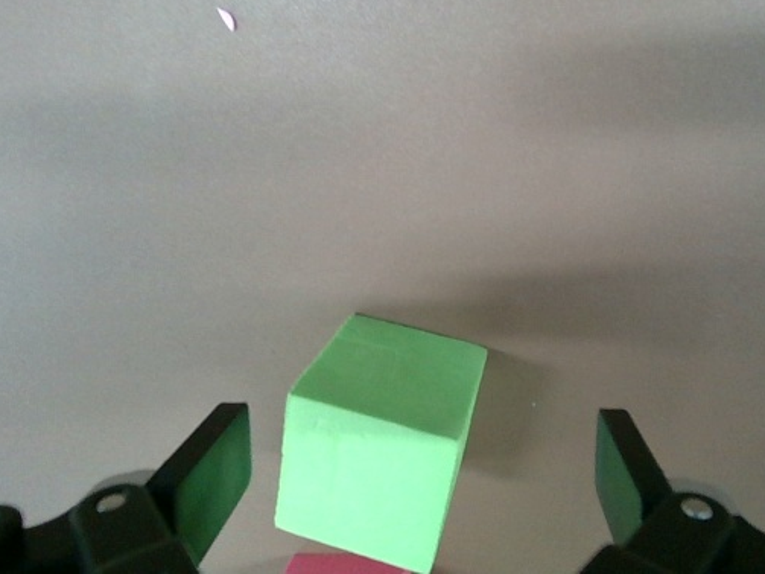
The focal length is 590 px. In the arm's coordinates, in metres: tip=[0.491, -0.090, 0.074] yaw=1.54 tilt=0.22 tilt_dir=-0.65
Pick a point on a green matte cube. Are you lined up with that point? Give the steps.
Green matte cube: at (380, 437)
Where the gripper would land: (460, 315)
Offset right in the picture ≈ -0.019 m
Offset up in the picture ≈ -0.018 m
Picture right, in the arm's axes = (cos(yaw), sin(yaw)) = (cos(1.54), sin(1.54)) = (0.031, 1.000)
Picture up, in the arm's axes = (-sin(yaw), cos(yaw)) = (-1.000, 0.031)
Move = offset right · picture right + offset up · picture up = -0.019 · (0.031, 1.000) + (-0.018) · (-1.000, 0.031) = (0.017, -0.020) m
Target = tip + move = (0.491, -0.090) + (0.017, -0.020) = (0.508, -0.110) m
Length of the move = √(0.017² + (-0.020)²) = 0.026 m
Lined up (within 0.02 m)? 0.026 ≥ 0.02, so no
